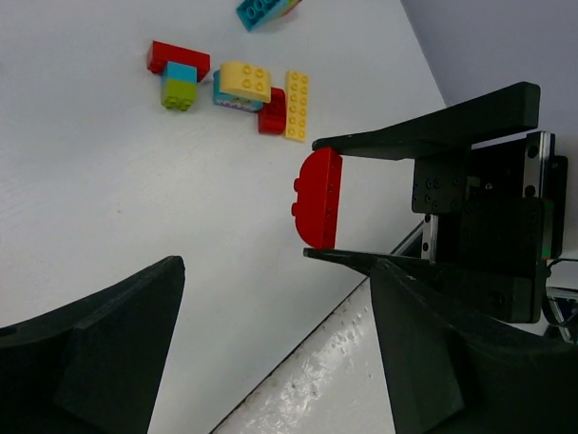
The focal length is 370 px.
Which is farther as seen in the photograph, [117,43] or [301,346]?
[301,346]

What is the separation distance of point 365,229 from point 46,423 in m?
0.52

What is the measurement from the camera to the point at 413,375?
0.10 metres

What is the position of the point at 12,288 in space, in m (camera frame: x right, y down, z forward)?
(-0.250, 0.065, 0.331)

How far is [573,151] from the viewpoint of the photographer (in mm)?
171

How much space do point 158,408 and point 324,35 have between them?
1.763 feet

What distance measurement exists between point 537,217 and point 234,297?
0.34m

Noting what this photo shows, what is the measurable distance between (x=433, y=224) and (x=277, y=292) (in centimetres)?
26.8

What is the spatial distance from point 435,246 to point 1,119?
38.9 cm

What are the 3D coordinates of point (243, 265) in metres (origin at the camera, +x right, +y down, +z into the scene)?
(-0.055, 0.059, 0.454)

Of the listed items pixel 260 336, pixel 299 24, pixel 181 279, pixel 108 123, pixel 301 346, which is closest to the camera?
pixel 181 279

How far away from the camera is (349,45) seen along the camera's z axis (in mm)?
580

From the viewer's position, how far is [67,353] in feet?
0.24

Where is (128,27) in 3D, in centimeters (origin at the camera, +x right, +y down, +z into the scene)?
(-17.5, -20.8, 40.5)

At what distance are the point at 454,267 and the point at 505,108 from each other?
0.08m

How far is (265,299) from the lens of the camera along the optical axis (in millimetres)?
466

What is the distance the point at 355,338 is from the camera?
1.755ft

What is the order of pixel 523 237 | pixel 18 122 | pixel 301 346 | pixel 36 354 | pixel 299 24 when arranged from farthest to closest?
pixel 299 24
pixel 301 346
pixel 18 122
pixel 523 237
pixel 36 354

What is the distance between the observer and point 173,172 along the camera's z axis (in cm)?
41.8

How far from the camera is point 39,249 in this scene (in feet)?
1.13

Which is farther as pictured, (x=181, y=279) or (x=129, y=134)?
(x=129, y=134)

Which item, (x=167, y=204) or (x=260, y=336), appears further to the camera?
(x=260, y=336)

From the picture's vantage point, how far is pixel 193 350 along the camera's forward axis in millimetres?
412
